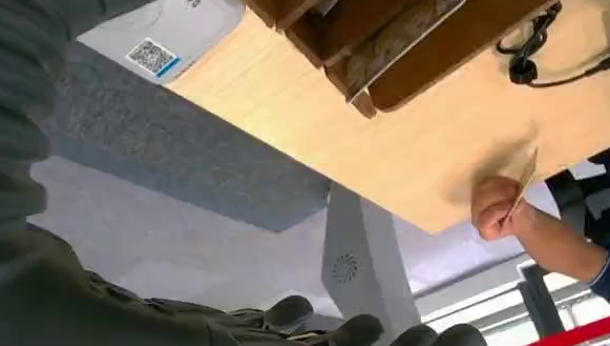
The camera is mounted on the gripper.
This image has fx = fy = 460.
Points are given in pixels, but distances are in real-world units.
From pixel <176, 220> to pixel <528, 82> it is 175cm.
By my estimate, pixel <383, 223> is 144cm from the camera.
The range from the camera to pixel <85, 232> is 194cm.
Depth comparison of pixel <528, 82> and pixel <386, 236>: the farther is pixel <386, 236>.
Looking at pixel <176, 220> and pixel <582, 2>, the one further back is pixel <176, 220>.
